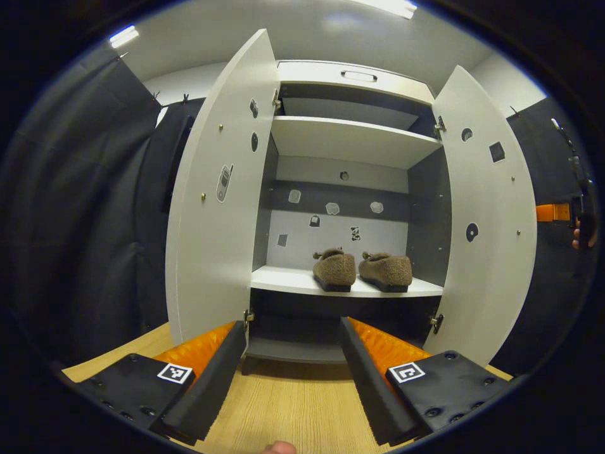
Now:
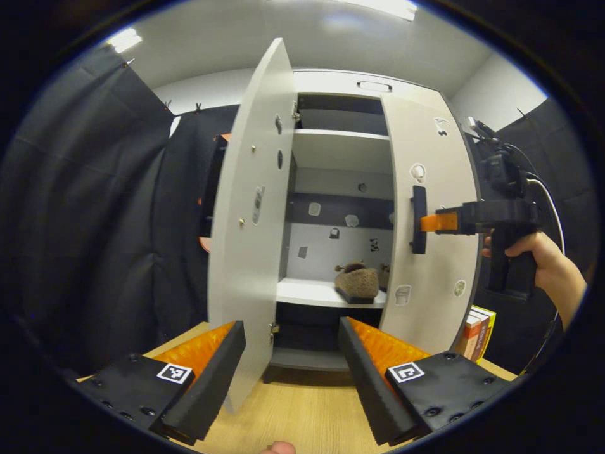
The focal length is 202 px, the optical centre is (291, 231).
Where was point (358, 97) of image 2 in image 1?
[342, 86]
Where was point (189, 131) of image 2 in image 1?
[175, 121]
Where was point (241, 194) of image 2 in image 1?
[204, 170]
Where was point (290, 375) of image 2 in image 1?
[268, 366]
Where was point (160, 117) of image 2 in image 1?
[148, 108]
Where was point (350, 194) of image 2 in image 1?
[332, 182]
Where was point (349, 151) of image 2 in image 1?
[330, 138]
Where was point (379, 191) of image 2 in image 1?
[361, 179]
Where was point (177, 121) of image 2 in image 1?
[164, 111]
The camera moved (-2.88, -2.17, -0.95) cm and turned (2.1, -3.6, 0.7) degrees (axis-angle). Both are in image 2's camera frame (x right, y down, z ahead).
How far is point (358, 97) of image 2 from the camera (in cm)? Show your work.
In image 1: (342, 86)
Lens distortion: too large to triangulate
Depth ≈ 49.0 cm
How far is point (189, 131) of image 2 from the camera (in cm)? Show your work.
In image 1: (175, 121)
Lens distortion: too large to triangulate
Depth ≈ 105.6 cm
